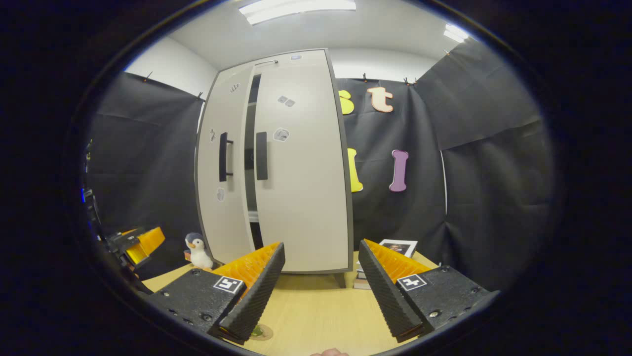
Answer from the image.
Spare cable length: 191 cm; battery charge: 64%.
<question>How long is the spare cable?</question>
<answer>The spare cable is 191 cm long.</answer>
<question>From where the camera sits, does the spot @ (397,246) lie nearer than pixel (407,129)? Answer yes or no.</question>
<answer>yes</answer>
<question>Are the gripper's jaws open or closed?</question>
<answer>The gripper is open.</answer>
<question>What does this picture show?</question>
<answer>A fisheye view past two gripper jaws shows a pale two-door cabinet with dark handles on a light wooden surface, with a toy penguin to its left and colourful letters on the dark curtain to its right.</answer>
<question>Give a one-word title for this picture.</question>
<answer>Cabinet</answer>
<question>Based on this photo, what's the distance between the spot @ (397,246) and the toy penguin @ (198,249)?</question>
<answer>around 77.9 cm</answer>
